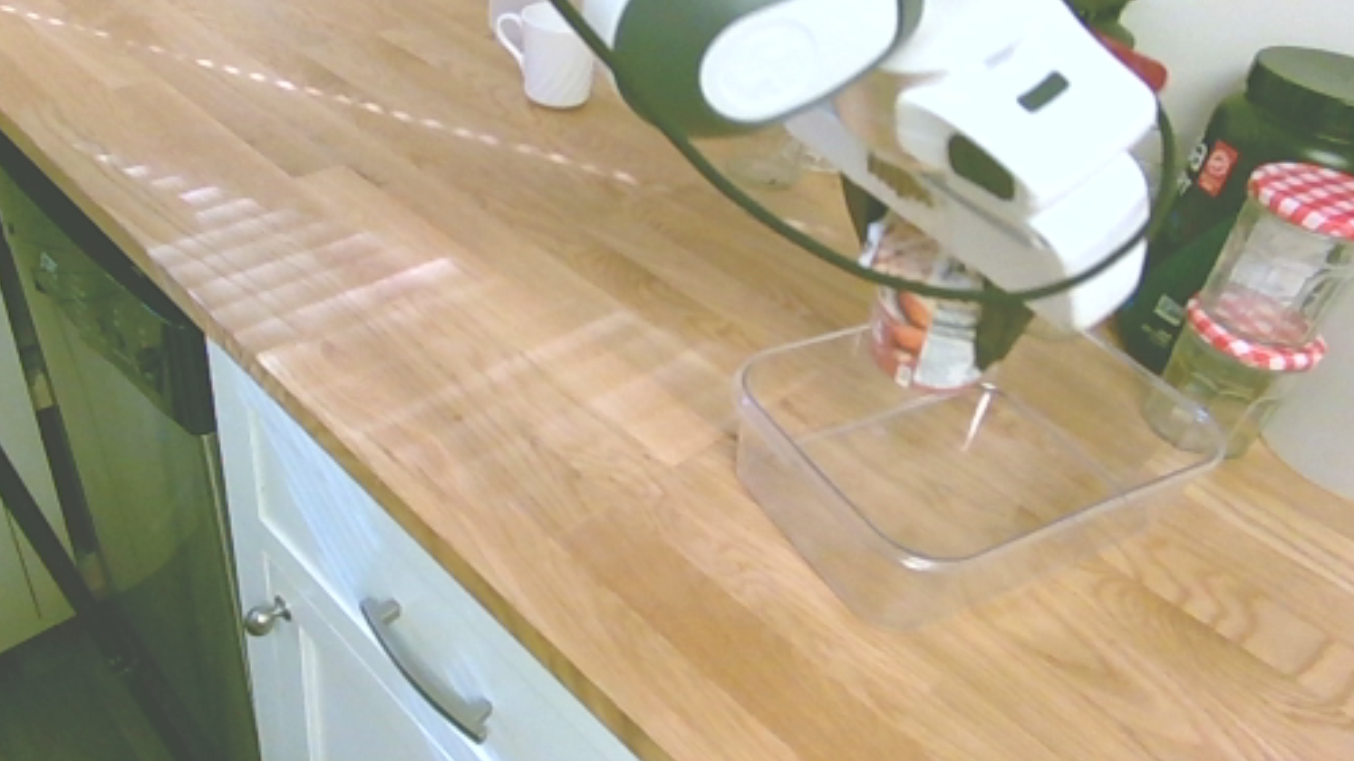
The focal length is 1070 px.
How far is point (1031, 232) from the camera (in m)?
0.44
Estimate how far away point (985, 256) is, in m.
0.48
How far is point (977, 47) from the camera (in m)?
0.39
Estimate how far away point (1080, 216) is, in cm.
40.8
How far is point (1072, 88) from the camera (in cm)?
40.0
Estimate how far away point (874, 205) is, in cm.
55.7
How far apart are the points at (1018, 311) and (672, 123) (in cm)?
23.9
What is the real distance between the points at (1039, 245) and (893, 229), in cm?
14.6
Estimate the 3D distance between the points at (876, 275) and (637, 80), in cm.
29.1
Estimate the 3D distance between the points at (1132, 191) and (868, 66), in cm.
13.0
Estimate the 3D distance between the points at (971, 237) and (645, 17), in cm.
21.4
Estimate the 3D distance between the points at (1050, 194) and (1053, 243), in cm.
2.9
